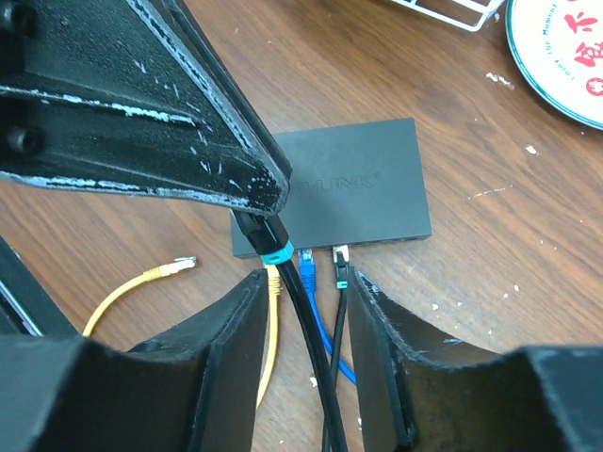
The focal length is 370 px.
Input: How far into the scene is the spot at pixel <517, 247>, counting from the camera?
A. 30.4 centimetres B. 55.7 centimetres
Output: A. 30.4 centimetres
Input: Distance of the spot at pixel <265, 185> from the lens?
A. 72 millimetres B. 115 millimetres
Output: B. 115 millimetres
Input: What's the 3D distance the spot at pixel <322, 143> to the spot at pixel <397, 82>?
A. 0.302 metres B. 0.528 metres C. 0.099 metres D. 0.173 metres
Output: C. 0.099 metres
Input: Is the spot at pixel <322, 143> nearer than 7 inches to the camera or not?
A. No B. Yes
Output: A. No
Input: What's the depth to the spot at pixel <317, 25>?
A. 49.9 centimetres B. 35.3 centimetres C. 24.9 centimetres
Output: B. 35.3 centimetres
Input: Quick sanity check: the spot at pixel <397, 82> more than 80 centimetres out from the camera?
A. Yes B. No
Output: B. No
